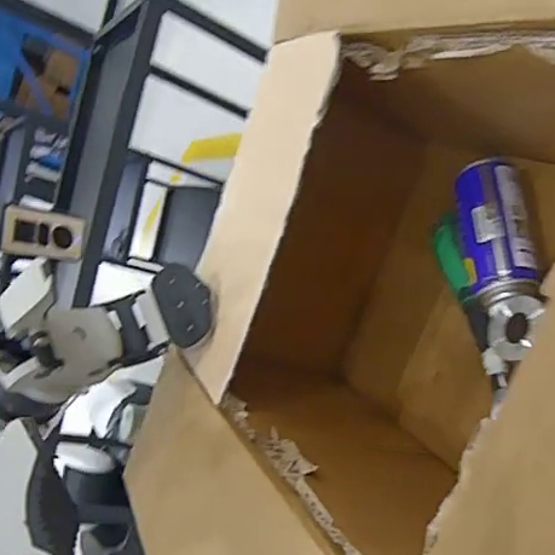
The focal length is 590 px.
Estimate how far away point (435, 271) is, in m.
0.461
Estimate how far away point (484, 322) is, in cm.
37.1
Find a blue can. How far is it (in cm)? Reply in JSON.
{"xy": [493, 208], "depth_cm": 37.5}
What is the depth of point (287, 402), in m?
0.437
